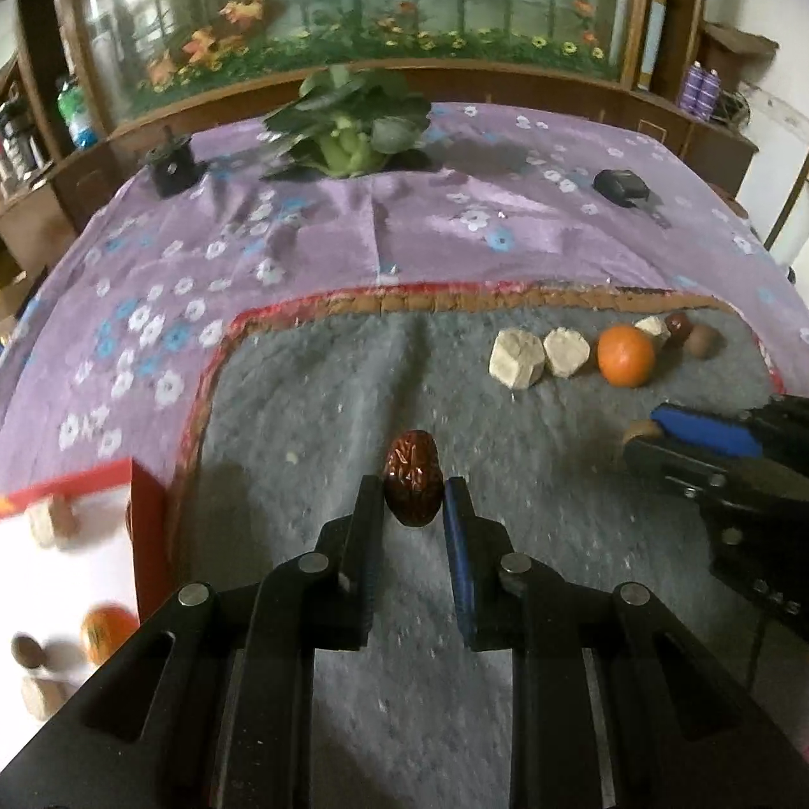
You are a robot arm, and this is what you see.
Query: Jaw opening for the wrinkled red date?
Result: Approximately 1.8 cm
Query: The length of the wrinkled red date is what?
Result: Approximately 3.1 cm
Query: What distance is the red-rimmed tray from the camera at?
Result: Approximately 15.0 cm
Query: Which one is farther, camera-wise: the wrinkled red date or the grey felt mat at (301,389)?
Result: The grey felt mat
